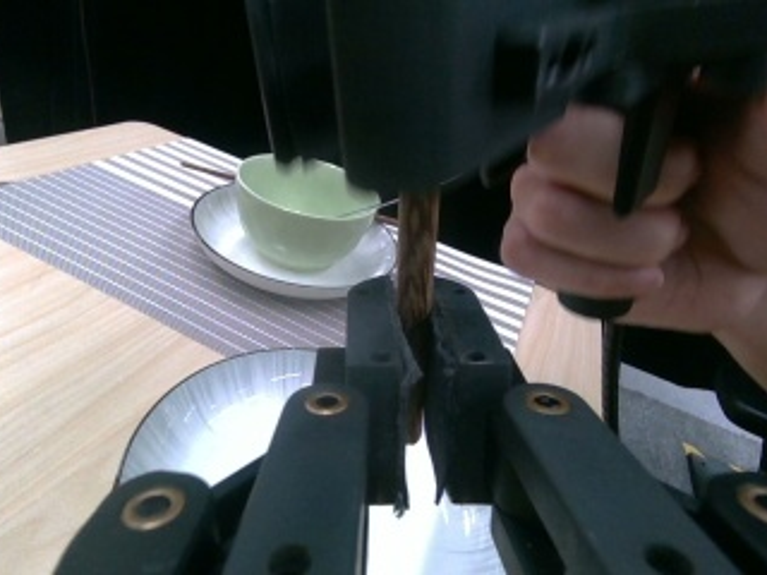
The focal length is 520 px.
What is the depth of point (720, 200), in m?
0.140
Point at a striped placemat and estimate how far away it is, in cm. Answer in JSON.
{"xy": [97, 216], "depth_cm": 44.3}
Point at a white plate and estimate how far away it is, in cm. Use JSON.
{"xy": [324, 283], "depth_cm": 43.0}
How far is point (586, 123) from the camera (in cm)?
12.7
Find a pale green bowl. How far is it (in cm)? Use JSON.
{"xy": [305, 185], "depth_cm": 48.0}
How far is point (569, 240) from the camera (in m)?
0.141
